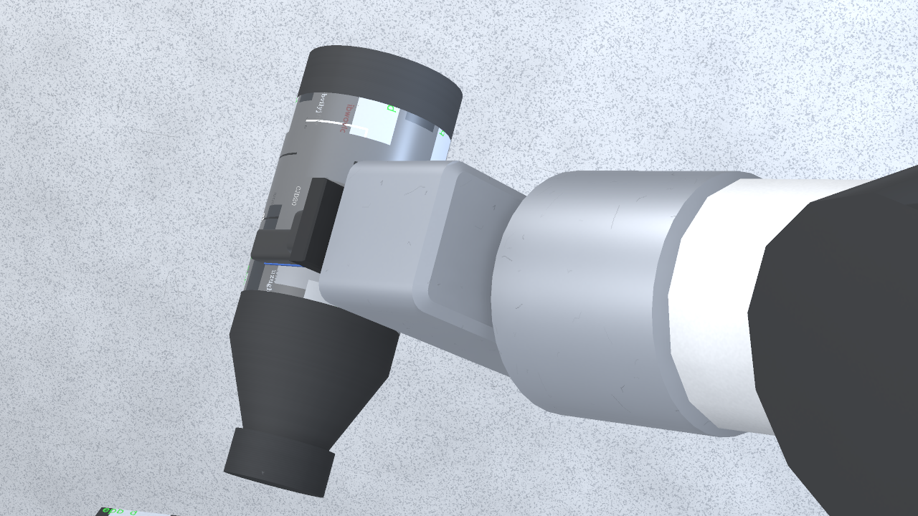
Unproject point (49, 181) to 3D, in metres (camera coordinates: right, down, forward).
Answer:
(-0.274, -0.051, 1.120)

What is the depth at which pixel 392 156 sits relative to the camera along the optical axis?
0.483 meters

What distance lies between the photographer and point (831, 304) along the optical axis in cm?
32.8

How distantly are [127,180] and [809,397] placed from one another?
817 mm

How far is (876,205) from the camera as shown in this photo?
0.311 metres

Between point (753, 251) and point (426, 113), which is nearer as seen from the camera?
point (753, 251)

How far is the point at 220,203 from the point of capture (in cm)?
108.4

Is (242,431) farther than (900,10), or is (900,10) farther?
(900,10)

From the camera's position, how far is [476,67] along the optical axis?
38.91 inches

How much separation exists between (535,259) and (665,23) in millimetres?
567

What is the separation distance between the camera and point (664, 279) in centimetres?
37.2

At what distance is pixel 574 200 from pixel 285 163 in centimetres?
11.9

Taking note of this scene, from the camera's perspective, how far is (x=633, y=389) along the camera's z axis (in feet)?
1.263

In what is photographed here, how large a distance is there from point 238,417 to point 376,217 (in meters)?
0.761

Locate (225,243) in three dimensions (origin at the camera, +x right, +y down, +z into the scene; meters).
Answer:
(-0.153, -0.010, 1.096)

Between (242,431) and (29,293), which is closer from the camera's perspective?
(242,431)

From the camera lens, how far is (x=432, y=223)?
1.310 feet
